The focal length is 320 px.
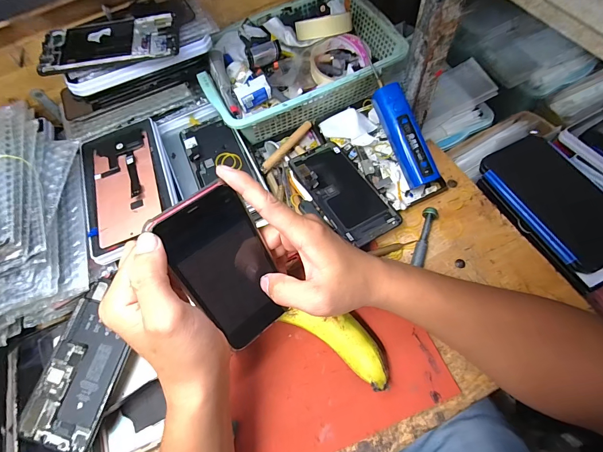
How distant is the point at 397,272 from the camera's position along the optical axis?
11.22 inches

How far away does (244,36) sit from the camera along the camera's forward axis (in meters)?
0.467

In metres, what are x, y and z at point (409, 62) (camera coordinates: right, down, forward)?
(0.123, -0.186, 0.364)

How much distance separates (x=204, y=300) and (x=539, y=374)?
280mm

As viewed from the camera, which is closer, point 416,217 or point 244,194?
point 244,194

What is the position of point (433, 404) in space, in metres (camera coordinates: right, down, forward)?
(0.127, 0.172, 0.308)

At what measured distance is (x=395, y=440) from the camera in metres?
0.301

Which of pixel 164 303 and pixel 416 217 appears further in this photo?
pixel 416 217

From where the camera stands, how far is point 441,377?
1.032 feet

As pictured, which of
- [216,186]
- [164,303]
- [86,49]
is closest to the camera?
[164,303]

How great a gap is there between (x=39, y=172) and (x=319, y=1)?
17.62 inches

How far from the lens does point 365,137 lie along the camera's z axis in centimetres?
43.5

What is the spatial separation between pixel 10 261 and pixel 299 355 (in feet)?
0.940

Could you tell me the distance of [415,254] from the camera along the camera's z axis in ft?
1.203

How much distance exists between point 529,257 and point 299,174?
28.2 cm

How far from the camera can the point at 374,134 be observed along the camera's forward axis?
455 millimetres

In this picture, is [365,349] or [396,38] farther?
[396,38]

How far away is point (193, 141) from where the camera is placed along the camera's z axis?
1.435 feet

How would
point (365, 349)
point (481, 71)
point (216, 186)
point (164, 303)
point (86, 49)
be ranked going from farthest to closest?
point (481, 71) → point (86, 49) → point (365, 349) → point (216, 186) → point (164, 303)

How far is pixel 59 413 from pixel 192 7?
464 mm

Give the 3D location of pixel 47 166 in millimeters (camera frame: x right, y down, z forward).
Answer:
(-282, -67, 355)

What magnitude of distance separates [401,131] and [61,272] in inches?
16.08

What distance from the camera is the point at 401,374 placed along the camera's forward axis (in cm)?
32.0
